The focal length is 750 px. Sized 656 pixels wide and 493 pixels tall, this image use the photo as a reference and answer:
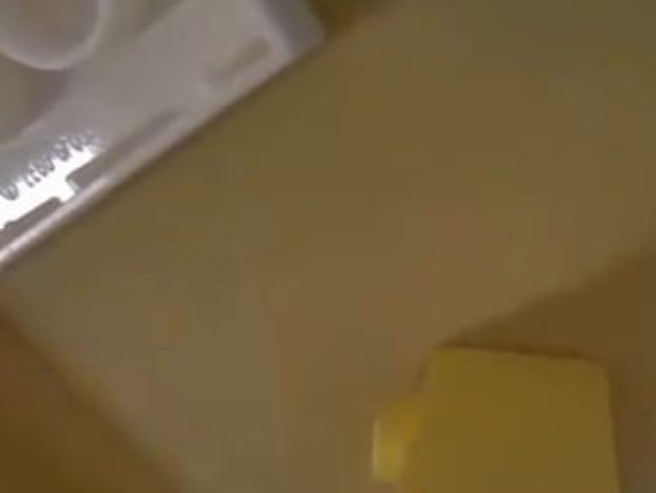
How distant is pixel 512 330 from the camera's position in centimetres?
8.2

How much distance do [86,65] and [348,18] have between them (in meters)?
0.03

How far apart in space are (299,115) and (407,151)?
0.01m

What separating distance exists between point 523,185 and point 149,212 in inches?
1.64

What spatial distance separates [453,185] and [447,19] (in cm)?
1.6

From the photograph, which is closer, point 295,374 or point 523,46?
point 523,46

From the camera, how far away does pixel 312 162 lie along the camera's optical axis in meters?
0.08

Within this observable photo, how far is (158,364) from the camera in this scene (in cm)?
9.7

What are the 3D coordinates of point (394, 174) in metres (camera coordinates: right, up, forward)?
(0.007, 0.007, 0.079)

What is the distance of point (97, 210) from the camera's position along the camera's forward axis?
0.09 metres

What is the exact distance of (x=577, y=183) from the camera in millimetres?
74

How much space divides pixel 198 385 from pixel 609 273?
0.05 m

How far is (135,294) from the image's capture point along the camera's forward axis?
93mm

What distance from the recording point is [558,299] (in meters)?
0.08

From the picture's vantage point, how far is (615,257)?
0.248ft

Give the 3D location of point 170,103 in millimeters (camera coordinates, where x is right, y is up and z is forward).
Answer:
(-14, 13, 72)

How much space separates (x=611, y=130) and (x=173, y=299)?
0.05 meters

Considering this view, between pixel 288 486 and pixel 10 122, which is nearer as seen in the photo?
pixel 10 122

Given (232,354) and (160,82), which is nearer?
(160,82)

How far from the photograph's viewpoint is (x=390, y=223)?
81 millimetres

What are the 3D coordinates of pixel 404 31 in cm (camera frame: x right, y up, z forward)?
(0.7, 2.0, 7.3)
